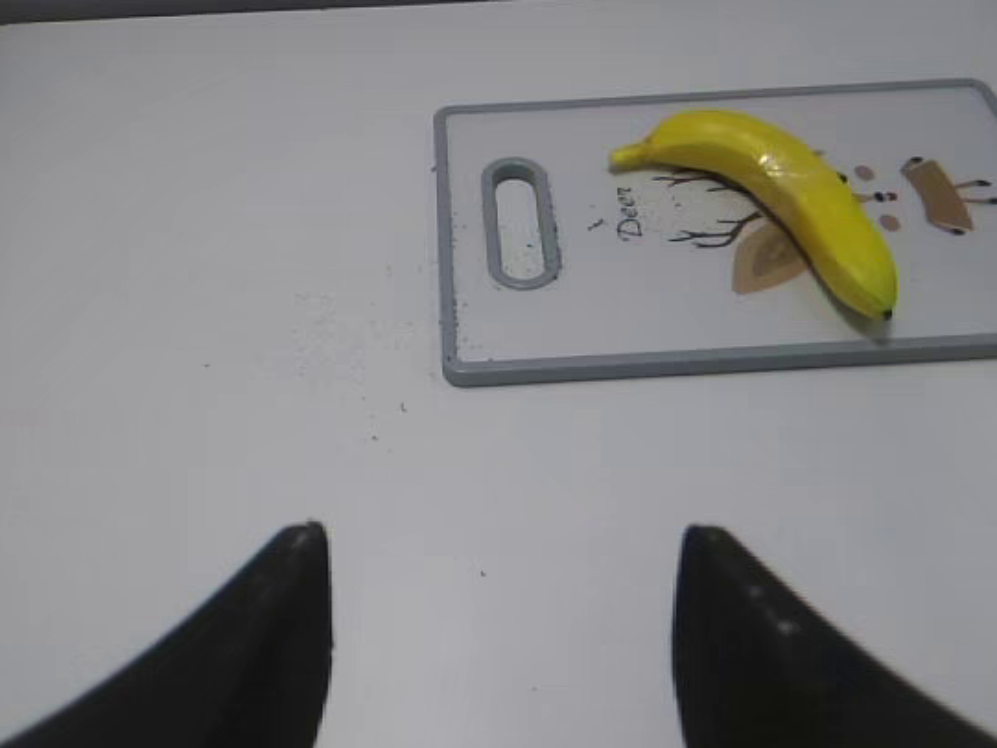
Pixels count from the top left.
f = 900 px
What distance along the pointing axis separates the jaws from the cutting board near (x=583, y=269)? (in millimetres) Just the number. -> 382
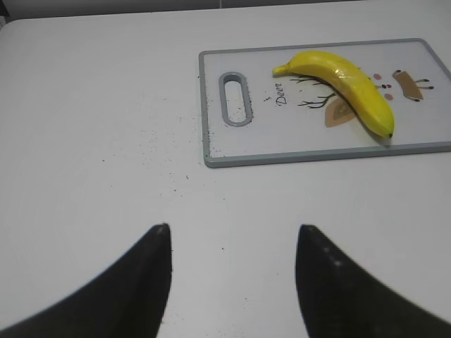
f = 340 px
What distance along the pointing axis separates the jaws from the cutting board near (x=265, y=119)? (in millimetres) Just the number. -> 342
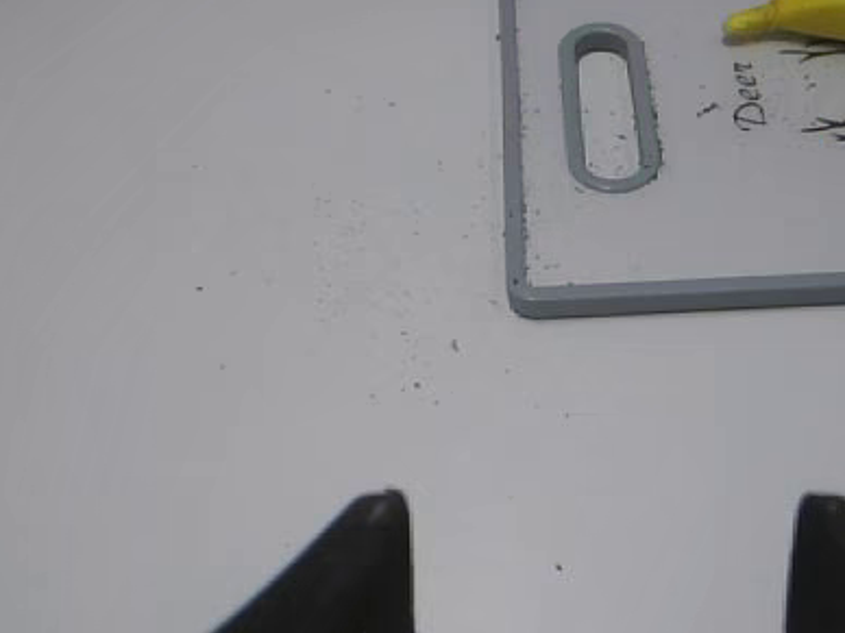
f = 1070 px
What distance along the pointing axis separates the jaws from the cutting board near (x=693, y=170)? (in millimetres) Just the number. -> 344
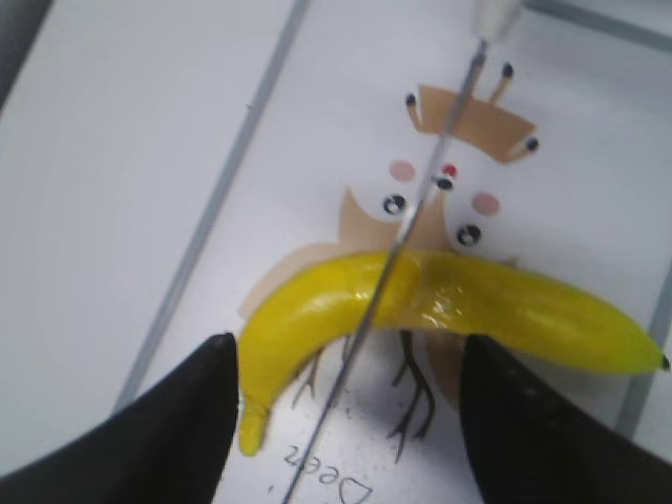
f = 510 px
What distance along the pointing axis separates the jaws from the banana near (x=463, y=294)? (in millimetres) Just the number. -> 100
